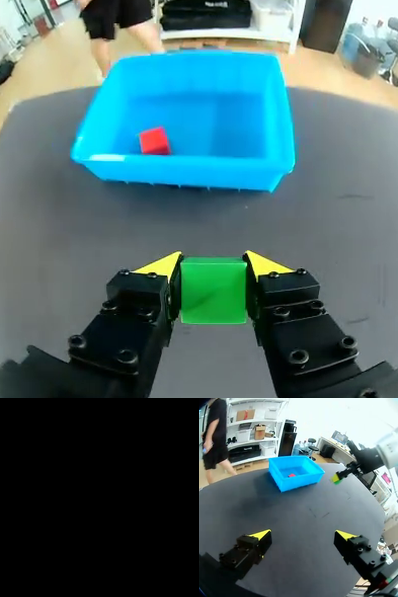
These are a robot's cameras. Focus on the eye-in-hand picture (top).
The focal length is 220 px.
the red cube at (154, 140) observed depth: 240 millimetres
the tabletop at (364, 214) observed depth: 212 millimetres
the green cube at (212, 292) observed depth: 100 millimetres
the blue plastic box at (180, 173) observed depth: 213 millimetres
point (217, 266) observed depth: 102 millimetres
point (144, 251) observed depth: 234 millimetres
